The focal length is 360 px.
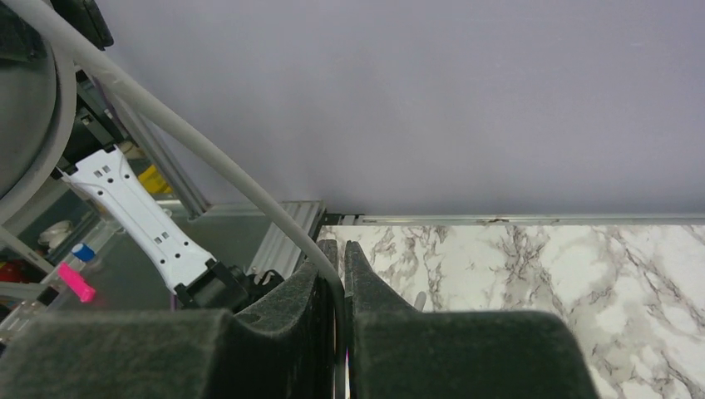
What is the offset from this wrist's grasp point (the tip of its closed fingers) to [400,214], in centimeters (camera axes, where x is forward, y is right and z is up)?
(57.0, 9.6, -0.7)

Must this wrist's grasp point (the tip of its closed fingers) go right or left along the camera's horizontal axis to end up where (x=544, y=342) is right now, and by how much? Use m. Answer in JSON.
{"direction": "right", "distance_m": 0.022}

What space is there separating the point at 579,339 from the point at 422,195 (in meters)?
0.332

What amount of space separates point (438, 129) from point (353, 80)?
15.4cm

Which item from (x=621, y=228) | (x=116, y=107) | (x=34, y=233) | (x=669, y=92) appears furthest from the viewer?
(x=34, y=233)

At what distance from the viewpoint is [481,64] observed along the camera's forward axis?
19.35 inches

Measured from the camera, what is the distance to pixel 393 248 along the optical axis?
2.035ft

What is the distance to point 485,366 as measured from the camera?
0.030 metres

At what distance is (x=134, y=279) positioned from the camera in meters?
0.713

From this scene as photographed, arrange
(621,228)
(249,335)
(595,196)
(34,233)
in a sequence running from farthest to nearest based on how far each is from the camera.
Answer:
(34,233)
(595,196)
(621,228)
(249,335)

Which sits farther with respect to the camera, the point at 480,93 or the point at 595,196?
the point at 595,196

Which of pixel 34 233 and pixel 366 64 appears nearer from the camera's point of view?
pixel 366 64

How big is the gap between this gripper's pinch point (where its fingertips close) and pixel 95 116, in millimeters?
431

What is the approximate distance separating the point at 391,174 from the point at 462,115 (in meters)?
0.167

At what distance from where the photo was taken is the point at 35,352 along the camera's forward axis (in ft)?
0.104

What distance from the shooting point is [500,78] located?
49.9 centimetres

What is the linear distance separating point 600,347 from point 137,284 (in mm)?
770

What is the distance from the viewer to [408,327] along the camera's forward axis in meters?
0.033

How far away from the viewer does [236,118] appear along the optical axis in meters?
0.649

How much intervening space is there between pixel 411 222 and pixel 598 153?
1.029 feet

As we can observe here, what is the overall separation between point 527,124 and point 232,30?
1.519 feet

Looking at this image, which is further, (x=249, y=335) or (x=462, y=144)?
(x=462, y=144)

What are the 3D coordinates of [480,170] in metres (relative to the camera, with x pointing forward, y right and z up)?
(0.609, 0.213, 0.052)

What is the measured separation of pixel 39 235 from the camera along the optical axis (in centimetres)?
206.7

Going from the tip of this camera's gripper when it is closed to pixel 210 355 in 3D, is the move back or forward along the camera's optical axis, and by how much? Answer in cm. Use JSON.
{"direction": "back", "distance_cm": 11.6}

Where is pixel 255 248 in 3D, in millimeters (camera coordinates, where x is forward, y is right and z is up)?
(702, -193, -92)

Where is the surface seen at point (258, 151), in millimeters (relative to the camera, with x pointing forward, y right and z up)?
(693, -185, 96)
